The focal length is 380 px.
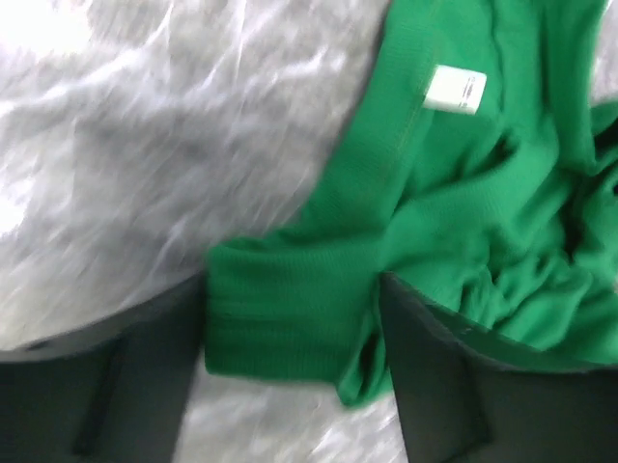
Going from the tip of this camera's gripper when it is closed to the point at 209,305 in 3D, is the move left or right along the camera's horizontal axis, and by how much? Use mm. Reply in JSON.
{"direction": "left", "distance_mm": 31}

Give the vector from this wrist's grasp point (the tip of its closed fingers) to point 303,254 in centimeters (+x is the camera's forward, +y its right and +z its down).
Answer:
(-1.0, 0.4, -1.0)

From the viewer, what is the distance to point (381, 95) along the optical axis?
0.490 ft

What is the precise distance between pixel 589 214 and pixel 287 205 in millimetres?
154

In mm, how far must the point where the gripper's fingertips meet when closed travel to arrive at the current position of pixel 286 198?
33

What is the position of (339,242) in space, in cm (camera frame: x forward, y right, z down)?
(14.7, 1.2, 0.3)

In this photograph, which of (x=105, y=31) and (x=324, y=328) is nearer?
(x=105, y=31)

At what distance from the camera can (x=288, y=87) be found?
14.1 centimetres

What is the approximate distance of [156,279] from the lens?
0.144m

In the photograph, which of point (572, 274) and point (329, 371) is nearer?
point (329, 371)

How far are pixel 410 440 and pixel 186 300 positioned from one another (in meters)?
0.073

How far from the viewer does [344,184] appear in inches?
6.02

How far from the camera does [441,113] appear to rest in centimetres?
16.2

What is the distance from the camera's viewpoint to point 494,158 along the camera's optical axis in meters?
0.176

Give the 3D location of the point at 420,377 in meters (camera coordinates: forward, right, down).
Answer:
(0.086, 0.026, 0.033)

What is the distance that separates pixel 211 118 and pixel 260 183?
31 mm

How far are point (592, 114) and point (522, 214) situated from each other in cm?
7.1

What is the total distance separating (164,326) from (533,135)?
18.5cm

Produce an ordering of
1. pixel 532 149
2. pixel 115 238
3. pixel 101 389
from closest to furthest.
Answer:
1. pixel 101 389
2. pixel 115 238
3. pixel 532 149

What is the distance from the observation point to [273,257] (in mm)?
139

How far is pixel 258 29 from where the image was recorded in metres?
0.130

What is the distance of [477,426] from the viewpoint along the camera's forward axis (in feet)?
0.199

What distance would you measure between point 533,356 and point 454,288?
0.103 meters

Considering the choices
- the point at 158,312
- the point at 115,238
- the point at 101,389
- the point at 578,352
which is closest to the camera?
the point at 101,389

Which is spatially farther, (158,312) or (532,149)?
(532,149)

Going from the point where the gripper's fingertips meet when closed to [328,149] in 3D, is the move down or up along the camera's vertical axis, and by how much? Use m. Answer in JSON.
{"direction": "up", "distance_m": 0.053}

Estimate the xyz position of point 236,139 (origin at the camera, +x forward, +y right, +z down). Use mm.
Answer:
(139, -26, -35)
